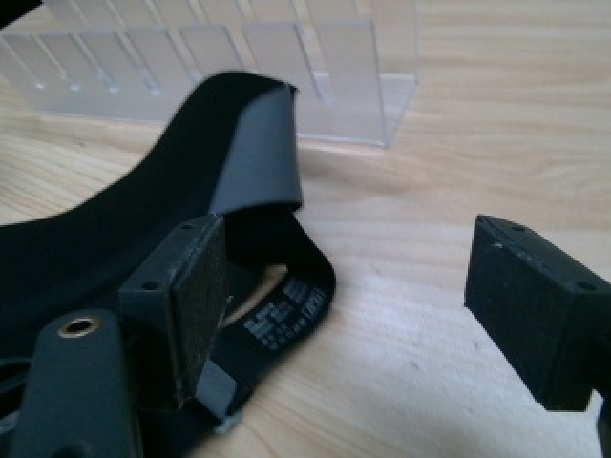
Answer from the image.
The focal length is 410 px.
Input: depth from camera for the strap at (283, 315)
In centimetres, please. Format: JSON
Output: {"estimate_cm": 16.4}
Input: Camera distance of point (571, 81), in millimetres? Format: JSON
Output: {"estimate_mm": 216}
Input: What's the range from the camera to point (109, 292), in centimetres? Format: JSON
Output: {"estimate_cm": 19.1}
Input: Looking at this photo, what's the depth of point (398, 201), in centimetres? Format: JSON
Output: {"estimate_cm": 19.1}
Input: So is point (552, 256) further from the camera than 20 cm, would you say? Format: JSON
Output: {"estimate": false}
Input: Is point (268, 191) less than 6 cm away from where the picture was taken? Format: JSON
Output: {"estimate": false}
